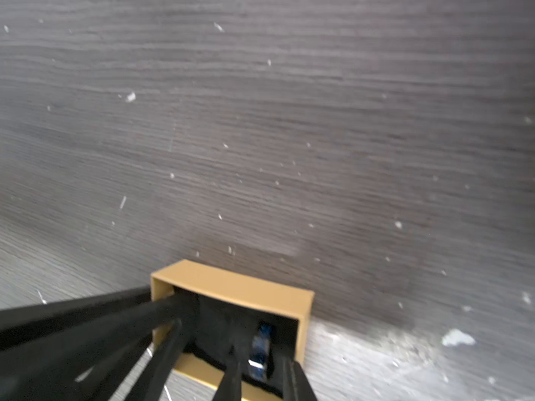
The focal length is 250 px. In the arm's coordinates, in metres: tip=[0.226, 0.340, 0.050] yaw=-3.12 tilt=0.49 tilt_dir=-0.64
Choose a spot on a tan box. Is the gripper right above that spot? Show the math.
Tan box: at (252, 293)
Where the gripper would land: (295, 330)
Offset right in the image ≈ -0.019 m
Offset up in the image ≈ 0.018 m
Image right, in the arm's axes = (cos(yaw), sin(yaw)) = (cos(-3.12), sin(-3.12)) = (-1.000, -0.022)
Image up, in the arm's axes = (-sin(yaw), cos(yaw)) = (0.022, -1.000)
Move = offset right × image right + offset up × image up = -0.019 × (-1.000, -0.022) + 0.018 × (0.022, -1.000) = (0.019, -0.018) m
Goal = tip + move = (0.226, 0.340) + (0.019, -0.018) = (0.245, 0.322) m
Length of the move = √(0.019² + (-0.018)²) = 0.026 m
Lined up (within 0.02 m)? 0.026 ≥ 0.02, so no
